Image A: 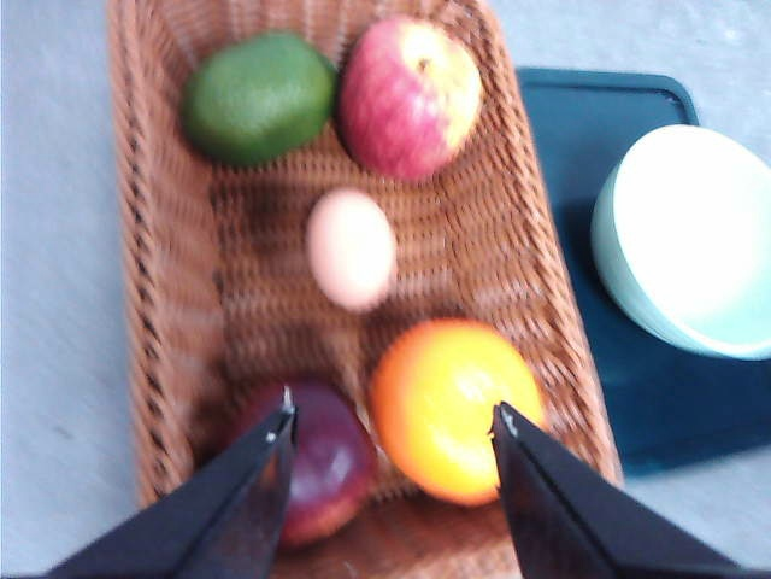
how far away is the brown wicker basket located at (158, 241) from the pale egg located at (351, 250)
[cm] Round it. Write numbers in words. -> eight centimetres
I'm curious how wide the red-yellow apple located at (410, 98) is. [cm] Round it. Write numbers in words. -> seven centimetres
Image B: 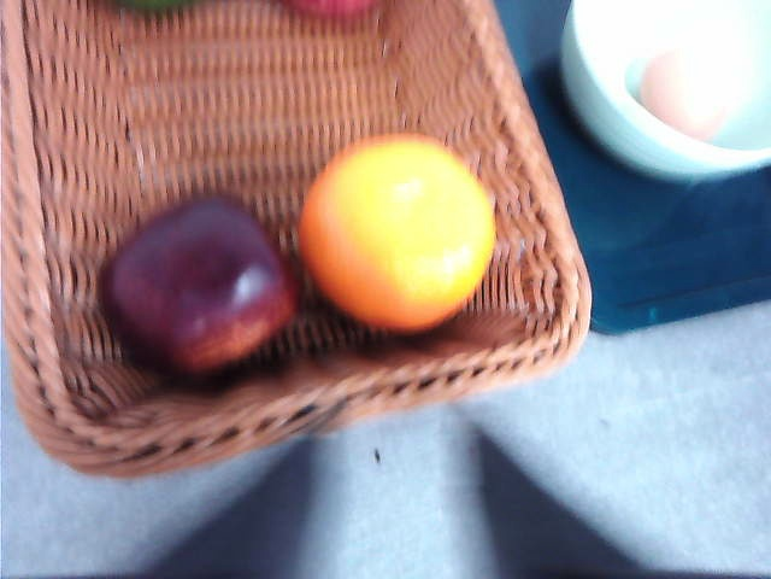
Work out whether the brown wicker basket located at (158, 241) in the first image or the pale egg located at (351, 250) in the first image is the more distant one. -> the pale egg
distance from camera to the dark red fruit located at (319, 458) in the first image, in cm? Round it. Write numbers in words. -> twenty-one centimetres
